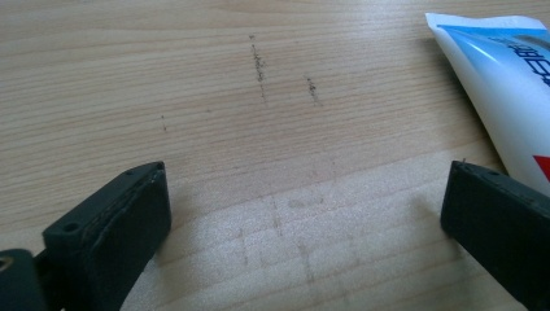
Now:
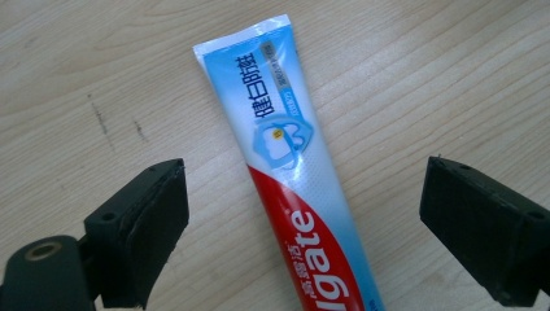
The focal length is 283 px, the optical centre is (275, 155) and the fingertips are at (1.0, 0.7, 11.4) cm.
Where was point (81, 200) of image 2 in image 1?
[187, 154]
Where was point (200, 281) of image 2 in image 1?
out of view
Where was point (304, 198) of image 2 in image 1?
out of view
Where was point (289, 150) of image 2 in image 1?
out of view
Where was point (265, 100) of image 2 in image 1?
out of view
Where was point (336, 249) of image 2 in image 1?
out of view
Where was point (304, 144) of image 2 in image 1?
out of view
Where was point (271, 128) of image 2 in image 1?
out of view
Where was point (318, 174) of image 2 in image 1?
out of view
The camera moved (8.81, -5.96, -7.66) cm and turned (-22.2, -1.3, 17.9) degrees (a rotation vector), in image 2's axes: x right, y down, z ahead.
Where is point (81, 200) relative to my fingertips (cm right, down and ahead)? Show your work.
Same point in image 1: (187, 154)
Lens distortion: small
Corrected for the turn = (187, 154) rotated by (22.2, 1.3, -17.9) degrees = (175, 70)
Disparity in y = 70 - 200 = -130 px
Pixels from centre = 70 - 155 = -85 px
Depth = (focal length · move down - pixels from centre · move ahead) / disparity = (283 · (-5.96) - (-85) · (-7.66)) / (-130) = (-1686.68 - 651.1) / (-130) = -2337.78 / (-130) = 18.0 cm
Right of the camera ≈ -12.5 cm
Down from the camera ≈ 2.9 cm
From the fingertips = (right, down, depth) - fingertips = (-12.5, 2.9, 18.0) - (1.0, 0.7, 11.4) = (-13.5, 2.2, 6.6) cm
Between the fingers? no
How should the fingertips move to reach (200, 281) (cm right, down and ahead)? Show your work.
Same point in image 1: out of view, so can't triangulate
Depth by eye ≈ 16.8 cm
Right of the camera = (x - centre x) · depth / focal length = (200 - 275) · 16.8 / 283 = -4.5 cm
Down from the camera = (y - centre y) · depth / focal length = (281 - 155) · 16.8 / 283 = 7.5 cm
From the fingertips = (right, down, depth) - fingertips = (-4.5, 7.5, 16.8) - (1.0, 0.7, 11.4) = (-5.5, 6.8, 5.4) cm
Between the fingers? no
